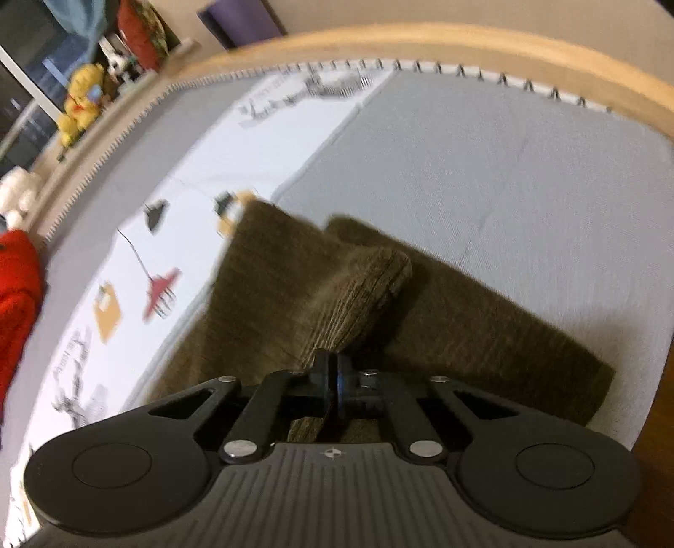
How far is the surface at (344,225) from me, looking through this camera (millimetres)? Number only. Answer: 225
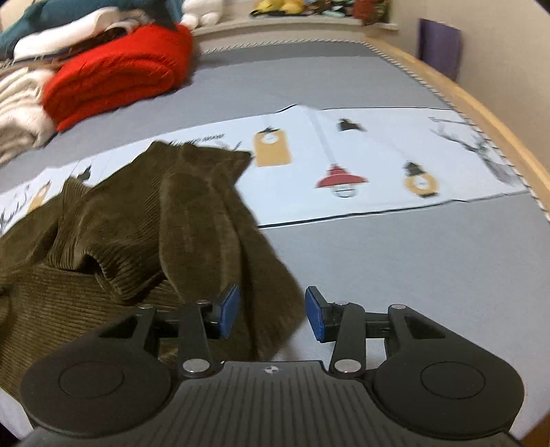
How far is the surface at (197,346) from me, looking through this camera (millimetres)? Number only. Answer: 65
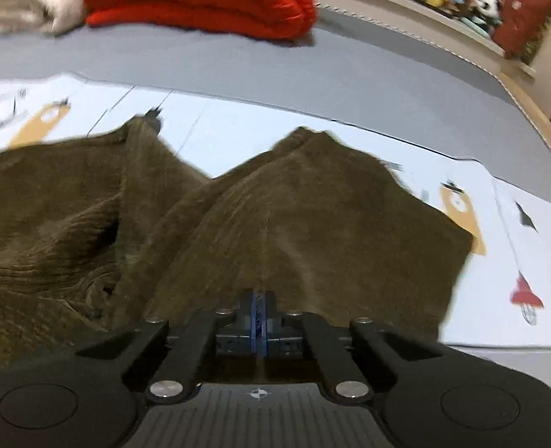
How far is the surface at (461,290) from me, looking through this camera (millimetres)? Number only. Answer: 300
